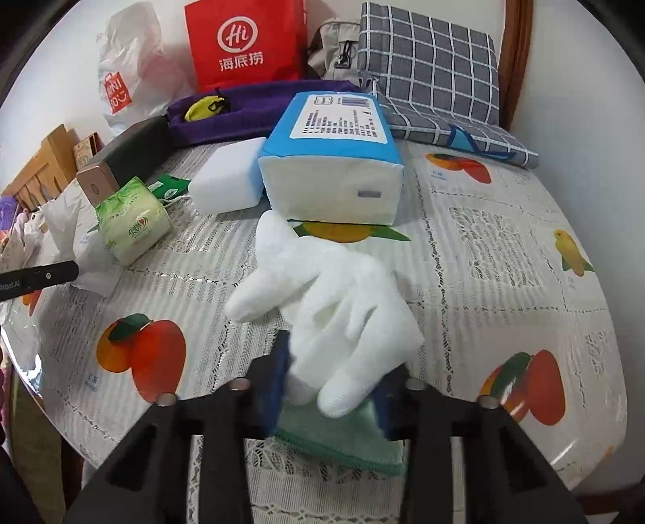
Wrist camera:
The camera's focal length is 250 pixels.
Operator: the camera and the spot at pixel column 431, row 84 more than 20 inches apart?
Robot: No
Operator: How much distance separates the camera from the white fabric glove at pixel column 334, row 298 (inches)?
Robot: Roughly 4.2 inches
Operator: What depth would a depth sensor at the camera report for the spot at pixel column 176, row 262 (inches)?
Robot: Roughly 6.1 inches
